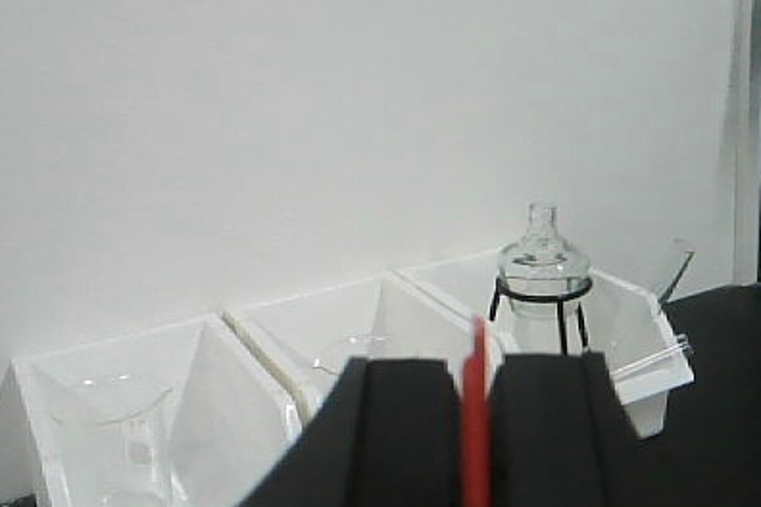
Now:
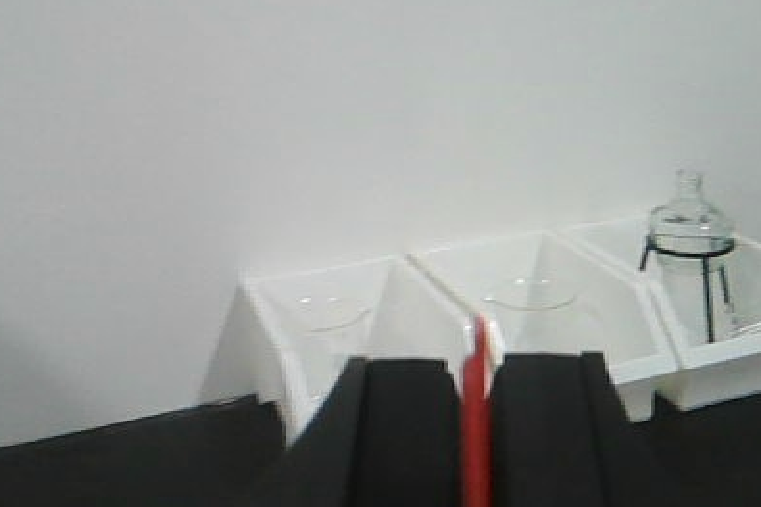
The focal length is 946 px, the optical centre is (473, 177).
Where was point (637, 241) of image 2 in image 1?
[487, 283]
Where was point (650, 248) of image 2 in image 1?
[501, 293]
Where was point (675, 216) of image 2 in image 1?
[527, 255]
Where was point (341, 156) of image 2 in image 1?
[135, 203]
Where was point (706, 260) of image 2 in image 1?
[561, 303]
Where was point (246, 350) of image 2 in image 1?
[20, 445]
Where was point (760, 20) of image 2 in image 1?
[612, 33]
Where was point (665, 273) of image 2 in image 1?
[518, 321]
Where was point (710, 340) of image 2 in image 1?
hidden
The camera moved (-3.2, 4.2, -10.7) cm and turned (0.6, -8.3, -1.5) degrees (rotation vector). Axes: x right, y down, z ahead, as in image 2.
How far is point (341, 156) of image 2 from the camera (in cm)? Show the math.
In image 1: (135, 203)
Lens distortion: small
With the camera's turn undone = (135, 203) rotated by (-0.6, 8.3, 1.5) degrees = (282, 205)
Shift in x = 282 - 341 = -59 px
Pixels from centre = 282 - 473 = -191 px
Depth = (focal length * move right - pixels from centre * move ahead) / shift = (946 * (-3.2) - (-191) * (-10.7)) / (-59) = (-3027.2 - 2043.7) / (-59) = -5070.9 / (-59) = 85.9 cm
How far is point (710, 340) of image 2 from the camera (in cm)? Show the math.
In image 1: hidden, so can't triangulate
Depth by eye: about 83.9 cm
